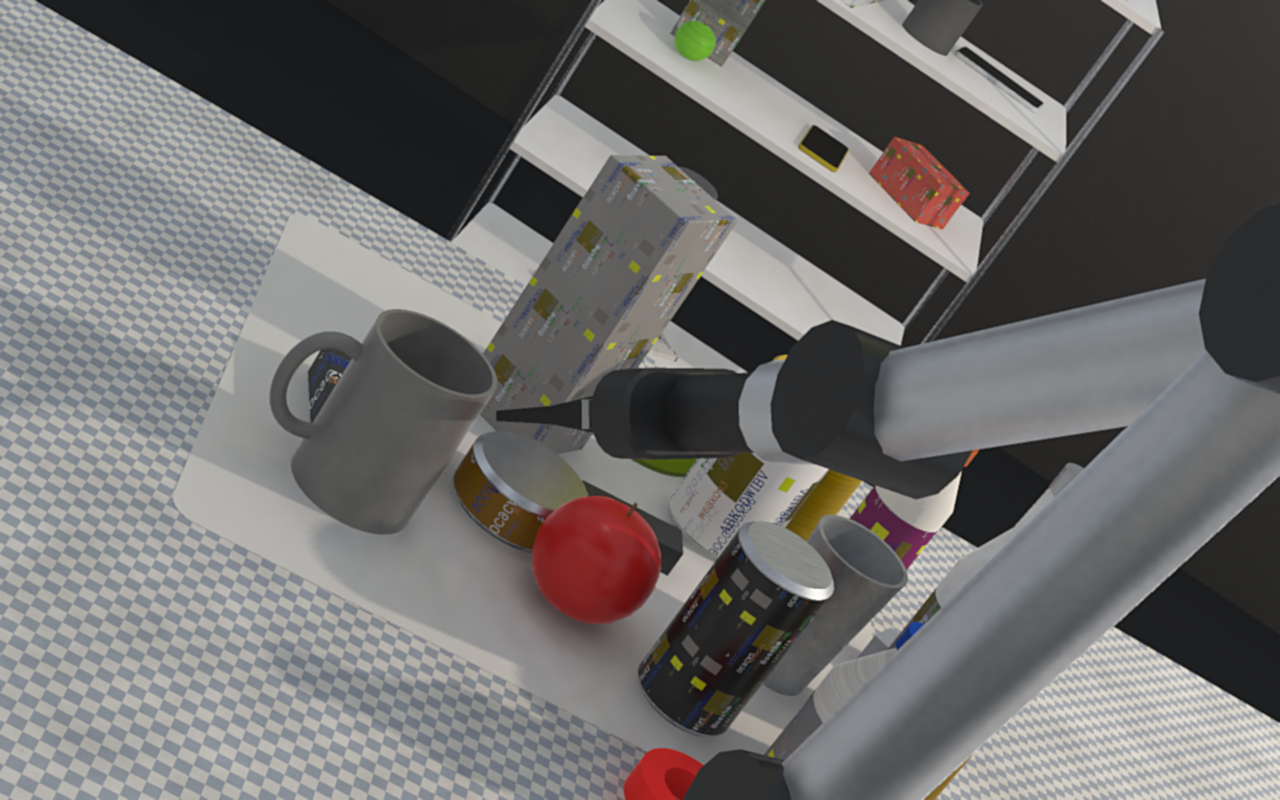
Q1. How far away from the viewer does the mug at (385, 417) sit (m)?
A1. approx. 1.22 m

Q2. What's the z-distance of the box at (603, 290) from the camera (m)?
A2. approx. 1.39 m

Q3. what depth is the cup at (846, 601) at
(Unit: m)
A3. approx. 1.33 m

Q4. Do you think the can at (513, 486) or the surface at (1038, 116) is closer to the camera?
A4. the can at (513, 486)

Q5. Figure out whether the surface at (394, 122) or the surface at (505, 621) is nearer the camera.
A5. the surface at (505, 621)

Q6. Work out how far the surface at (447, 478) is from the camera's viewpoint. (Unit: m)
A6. approx. 1.36 m

